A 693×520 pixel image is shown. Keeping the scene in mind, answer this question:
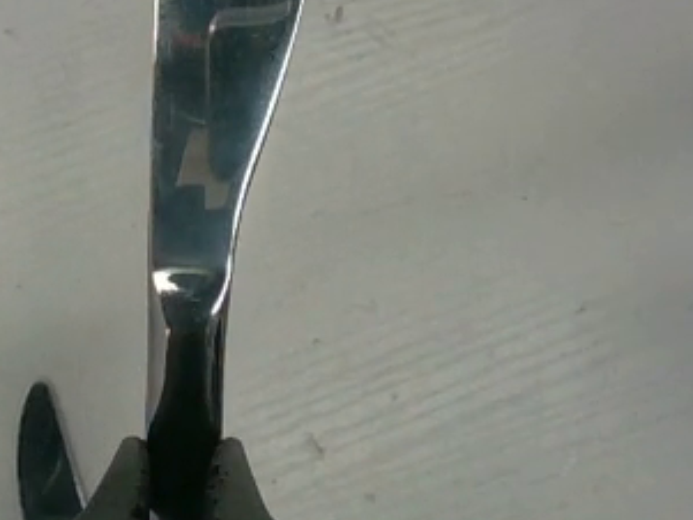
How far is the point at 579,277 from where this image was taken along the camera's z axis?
9.41 inches

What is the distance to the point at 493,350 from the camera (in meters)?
0.234

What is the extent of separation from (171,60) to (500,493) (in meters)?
0.151

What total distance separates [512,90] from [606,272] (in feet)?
0.171

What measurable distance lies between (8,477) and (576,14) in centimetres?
18.1

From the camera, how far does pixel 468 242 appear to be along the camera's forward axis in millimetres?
232

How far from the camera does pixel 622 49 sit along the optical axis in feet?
0.790

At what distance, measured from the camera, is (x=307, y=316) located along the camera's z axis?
8.75 inches

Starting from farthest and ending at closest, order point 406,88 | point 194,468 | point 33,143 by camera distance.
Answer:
point 406,88 > point 33,143 > point 194,468

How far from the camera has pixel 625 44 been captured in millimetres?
241

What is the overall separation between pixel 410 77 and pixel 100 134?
0.077 metres

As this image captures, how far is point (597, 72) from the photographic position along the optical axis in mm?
239

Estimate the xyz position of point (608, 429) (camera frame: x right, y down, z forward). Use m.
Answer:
(0.068, 0.045, 0.242)

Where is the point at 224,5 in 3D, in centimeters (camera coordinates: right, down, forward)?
(-1.8, -3.7, 13.3)

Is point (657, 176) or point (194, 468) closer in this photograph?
point (194, 468)

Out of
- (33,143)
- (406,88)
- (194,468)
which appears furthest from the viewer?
(406,88)

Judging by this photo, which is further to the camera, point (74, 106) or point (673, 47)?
point (673, 47)

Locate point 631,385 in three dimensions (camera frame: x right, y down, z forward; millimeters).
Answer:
(74, 33, 243)

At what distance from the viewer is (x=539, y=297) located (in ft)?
0.776

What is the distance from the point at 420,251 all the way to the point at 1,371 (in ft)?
0.350

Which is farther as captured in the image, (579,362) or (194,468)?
(579,362)

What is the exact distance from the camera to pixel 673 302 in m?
0.245

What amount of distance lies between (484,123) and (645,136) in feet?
0.140
